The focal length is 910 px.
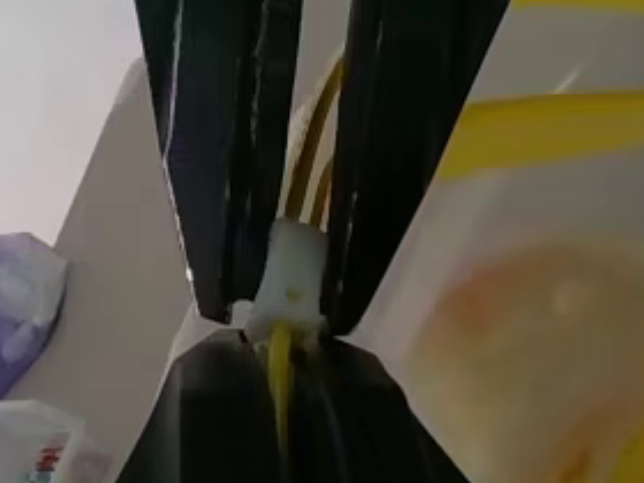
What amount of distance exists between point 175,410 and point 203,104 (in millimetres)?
30

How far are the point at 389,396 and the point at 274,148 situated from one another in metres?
0.03

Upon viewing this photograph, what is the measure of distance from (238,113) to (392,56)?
1.5 cm

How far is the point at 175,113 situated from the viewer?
88mm

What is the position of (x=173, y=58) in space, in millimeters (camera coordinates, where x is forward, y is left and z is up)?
(87, 14, 17)

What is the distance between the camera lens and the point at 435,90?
0.293ft

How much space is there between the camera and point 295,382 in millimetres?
81

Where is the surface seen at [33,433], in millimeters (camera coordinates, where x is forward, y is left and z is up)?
(484, 158, -106)

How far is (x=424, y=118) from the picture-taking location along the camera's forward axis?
0.09 metres

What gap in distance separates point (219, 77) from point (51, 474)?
431 mm

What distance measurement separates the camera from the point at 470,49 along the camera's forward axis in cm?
9.1

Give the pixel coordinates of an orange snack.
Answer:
(546, 304)

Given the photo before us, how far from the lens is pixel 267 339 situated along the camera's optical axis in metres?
0.08

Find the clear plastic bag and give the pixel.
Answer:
(638, 304)

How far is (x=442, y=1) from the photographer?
0.09m

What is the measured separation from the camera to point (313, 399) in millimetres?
77
